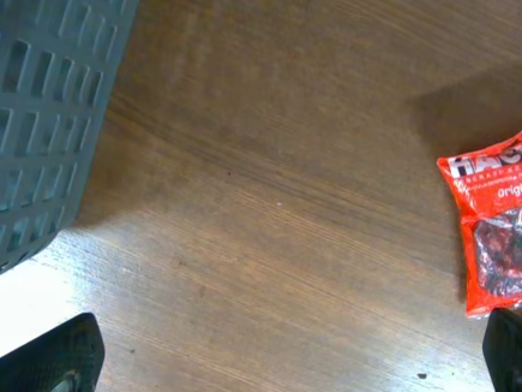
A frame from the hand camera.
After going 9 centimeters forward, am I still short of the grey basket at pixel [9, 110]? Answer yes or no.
Yes.
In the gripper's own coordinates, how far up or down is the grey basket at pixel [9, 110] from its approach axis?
2.0 centimeters up.
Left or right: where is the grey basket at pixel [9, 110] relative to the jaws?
Left.
